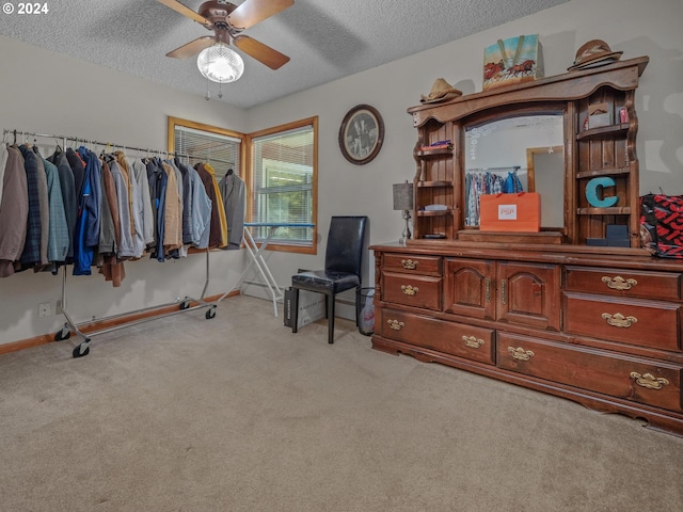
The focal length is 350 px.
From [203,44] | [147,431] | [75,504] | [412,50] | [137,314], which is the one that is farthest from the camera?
[137,314]

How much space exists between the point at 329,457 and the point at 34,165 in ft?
9.01

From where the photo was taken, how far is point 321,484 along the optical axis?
138cm

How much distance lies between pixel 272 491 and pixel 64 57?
3.85 m

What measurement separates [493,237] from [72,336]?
366 cm

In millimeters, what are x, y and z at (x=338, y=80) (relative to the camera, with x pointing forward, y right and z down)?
(3686, -28, -1872)

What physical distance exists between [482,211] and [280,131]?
283 cm

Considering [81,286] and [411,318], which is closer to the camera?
[411,318]

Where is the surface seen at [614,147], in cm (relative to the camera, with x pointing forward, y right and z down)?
(219, 173, -69)

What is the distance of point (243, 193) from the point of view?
152 inches

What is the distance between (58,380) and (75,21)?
2.56 meters

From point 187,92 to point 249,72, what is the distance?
3.25ft

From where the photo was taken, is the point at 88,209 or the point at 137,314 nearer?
the point at 88,209

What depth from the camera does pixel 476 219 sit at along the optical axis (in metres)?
2.66

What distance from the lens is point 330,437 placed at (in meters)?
1.67

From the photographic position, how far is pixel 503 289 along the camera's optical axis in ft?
7.20

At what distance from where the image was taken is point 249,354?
2707 mm

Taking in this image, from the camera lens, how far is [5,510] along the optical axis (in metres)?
1.25

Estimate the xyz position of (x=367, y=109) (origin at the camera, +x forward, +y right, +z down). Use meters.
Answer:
(3.46, 0.26, -1.47)

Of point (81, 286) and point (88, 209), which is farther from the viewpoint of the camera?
point (81, 286)

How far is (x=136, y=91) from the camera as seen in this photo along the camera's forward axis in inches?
140

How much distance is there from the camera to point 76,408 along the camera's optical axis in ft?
6.34

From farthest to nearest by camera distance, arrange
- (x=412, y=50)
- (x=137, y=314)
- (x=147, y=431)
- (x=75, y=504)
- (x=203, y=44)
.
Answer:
(x=137, y=314) → (x=412, y=50) → (x=203, y=44) → (x=147, y=431) → (x=75, y=504)
